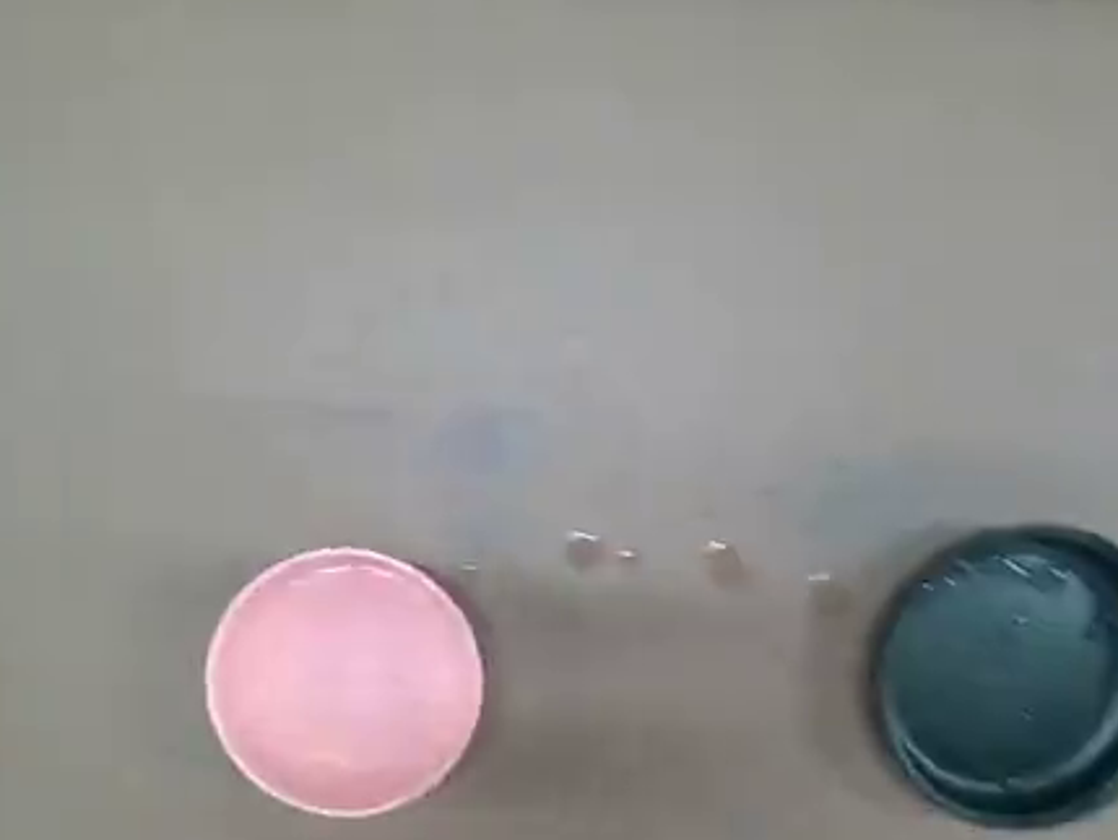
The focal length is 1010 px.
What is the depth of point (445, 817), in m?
0.560
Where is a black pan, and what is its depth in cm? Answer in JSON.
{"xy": [1023, 674], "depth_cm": 55.1}
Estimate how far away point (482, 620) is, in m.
0.547
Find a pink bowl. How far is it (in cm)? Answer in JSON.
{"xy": [347, 680], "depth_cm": 53.2}
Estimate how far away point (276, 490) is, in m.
0.538
